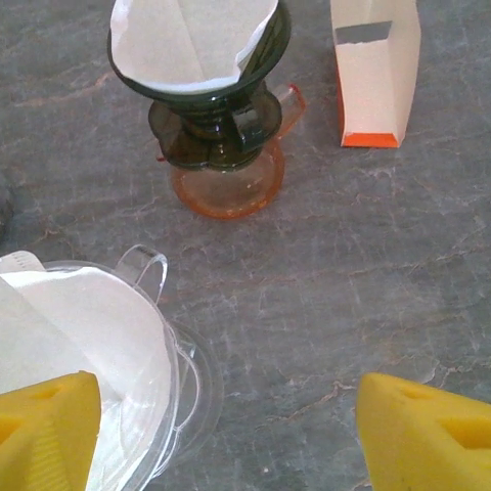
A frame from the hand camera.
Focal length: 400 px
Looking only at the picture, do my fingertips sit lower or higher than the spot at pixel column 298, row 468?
higher
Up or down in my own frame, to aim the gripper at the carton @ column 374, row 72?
up
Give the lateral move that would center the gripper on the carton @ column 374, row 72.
14.7 cm to the right
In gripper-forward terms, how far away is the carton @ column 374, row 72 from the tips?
36.4 cm
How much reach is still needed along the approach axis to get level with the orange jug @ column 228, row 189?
27.5 cm
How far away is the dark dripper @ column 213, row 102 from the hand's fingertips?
16.4 cm
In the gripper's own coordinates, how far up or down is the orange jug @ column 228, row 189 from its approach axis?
4.2 cm down
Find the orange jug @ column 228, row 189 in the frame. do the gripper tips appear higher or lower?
lower
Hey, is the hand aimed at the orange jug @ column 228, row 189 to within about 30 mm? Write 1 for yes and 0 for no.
0
